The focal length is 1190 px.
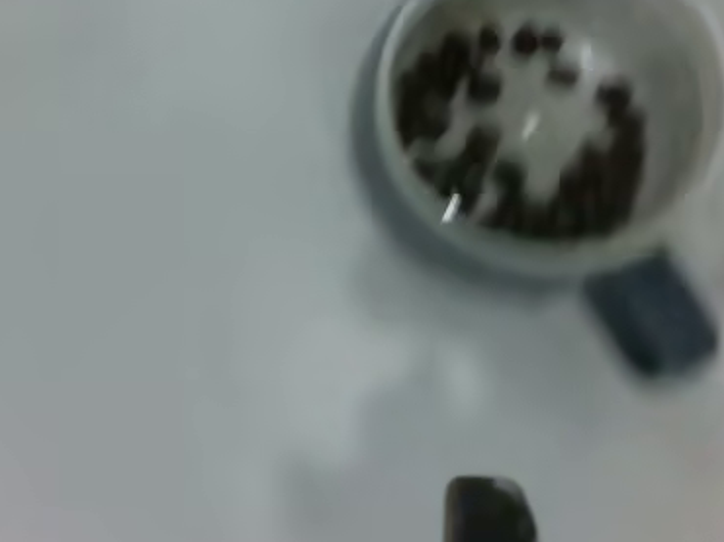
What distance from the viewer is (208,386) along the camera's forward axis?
0.357 m

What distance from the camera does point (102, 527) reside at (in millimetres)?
358

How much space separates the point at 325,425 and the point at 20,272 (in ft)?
0.341

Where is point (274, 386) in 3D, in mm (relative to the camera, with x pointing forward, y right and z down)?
(357, -26, 35)

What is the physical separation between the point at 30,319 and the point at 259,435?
3.07 inches

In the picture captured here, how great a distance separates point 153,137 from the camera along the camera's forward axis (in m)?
0.360

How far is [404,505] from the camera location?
1.171 feet

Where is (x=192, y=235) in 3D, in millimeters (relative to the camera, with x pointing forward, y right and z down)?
(359, -51, -11)

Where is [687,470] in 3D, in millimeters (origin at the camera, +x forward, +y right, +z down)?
(357, 95, 58)

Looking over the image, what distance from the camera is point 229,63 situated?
361 mm

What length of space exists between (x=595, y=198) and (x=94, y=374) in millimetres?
157

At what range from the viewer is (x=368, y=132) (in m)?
0.358

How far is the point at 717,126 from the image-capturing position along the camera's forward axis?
0.282m

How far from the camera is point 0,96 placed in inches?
14.25

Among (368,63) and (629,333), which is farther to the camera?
(368,63)

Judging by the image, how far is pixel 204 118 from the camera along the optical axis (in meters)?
0.360

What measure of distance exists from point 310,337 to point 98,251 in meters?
0.070

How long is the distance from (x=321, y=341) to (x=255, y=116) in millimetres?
71

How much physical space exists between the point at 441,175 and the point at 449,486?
9.2 cm
